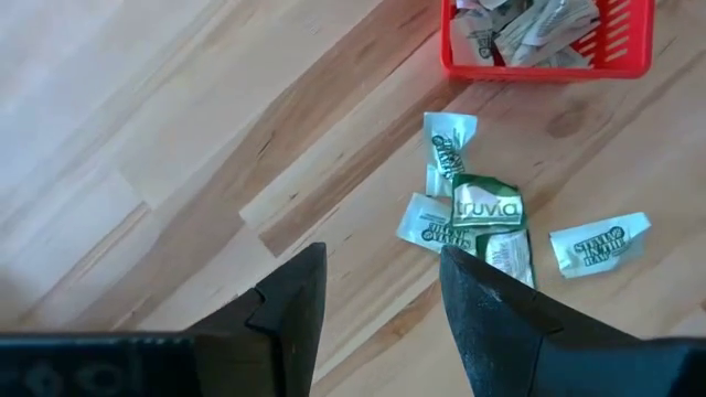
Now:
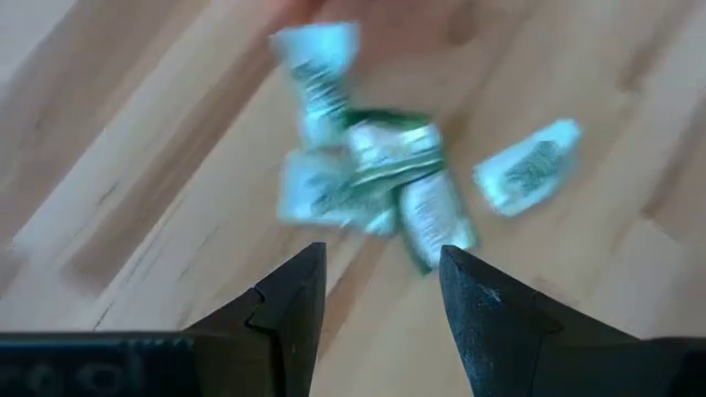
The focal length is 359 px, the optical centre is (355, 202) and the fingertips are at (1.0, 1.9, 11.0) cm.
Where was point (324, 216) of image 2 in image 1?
[428, 242]
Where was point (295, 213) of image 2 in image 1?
[408, 234]
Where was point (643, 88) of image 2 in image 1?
out of view
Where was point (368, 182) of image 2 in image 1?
[464, 227]
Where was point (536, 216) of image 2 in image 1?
[593, 284]
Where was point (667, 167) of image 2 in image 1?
out of view
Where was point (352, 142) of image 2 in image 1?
[458, 196]
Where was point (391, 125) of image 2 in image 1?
[491, 189]
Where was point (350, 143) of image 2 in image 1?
[457, 197]
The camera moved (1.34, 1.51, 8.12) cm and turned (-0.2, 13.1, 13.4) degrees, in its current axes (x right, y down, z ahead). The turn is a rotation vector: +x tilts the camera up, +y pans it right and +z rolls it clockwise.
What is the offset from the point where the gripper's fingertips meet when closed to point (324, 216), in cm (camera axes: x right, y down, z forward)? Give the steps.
Same point in image 1: (428, 242)
Lens distortion: small
Corrected for the turn = (428, 242) rotated by (0.2, -13.1, -13.4) degrees = (353, 232)
Shift in x = 353 - 324 = 29 px
Pixels from centre = 353 - 355 = -2 px
Depth = (focal length * move right - pixels from centre * move ahead) / shift = (359 * 1.34 - (-2) * 8.12) / 29 = (481.06 - (-16.24)) / 29 = 497.3 / 29 = 17.1 cm
Right of the camera = (x - centre x) * depth / focal length = (324 - 355) * 17.1 / 359 = -1.5 cm
Down from the camera = (y - centre y) * depth / focal length = (216 - 202) * 17.1 / 359 = 0.7 cm
Offset = (right, down, depth) - fingertips = (-1.5, 0.7, 17.1) - (1.0, 1.9, 11.0) = (-2.5, -1.2, 6.1) cm
Would closing now pinch that exact spot? no
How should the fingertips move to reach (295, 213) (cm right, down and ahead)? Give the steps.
Same point in image 1: (408, 234)
Lens distortion: small
Corrected for the turn = (408, 234) rotated by (0.2, -13.1, -13.4) degrees = (332, 229)
Shift in x = 332 - 295 = 37 px
Pixels from centre = 332 - 355 = -23 px
Depth = (focal length * move right - pixels from centre * move ahead) / shift = (359 * 1.34 - (-23) * 8.12) / 37 = (481.06 - (-186.76)) / 37 = 667.82 / 37 = 18.0 cm
Right of the camera = (x - centre x) * depth / focal length = (295 - 355) * 18.0 / 359 = -3.0 cm
Down from the camera = (y - centre y) * depth / focal length = (213 - 202) * 18.0 / 359 = 0.6 cm
Offset = (right, down, depth) - fingertips = (-3.0, 0.6, 18.0) - (1.0, 1.9, 11.0) = (-4.0, -1.3, 7.0) cm
Would closing now pinch that exact spot? no
